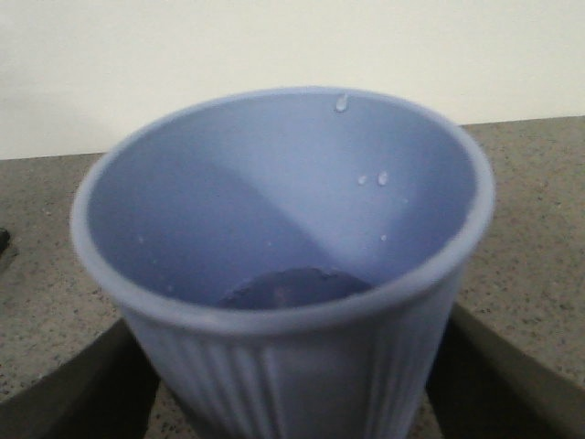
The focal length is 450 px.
more distant of pixel column 535, row 23 / pixel column 556, row 381 ... Pixel column 535, row 23.
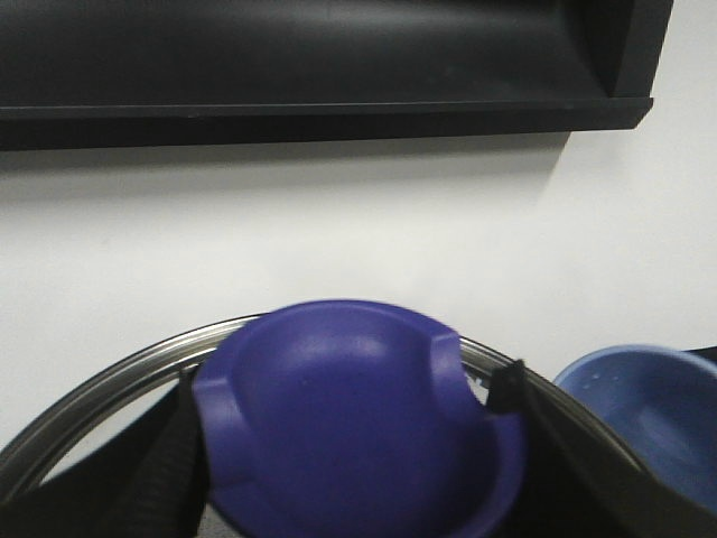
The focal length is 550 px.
more distant of pixel column 171, row 175 / pixel column 603, row 225 ... Pixel column 603, row 225.
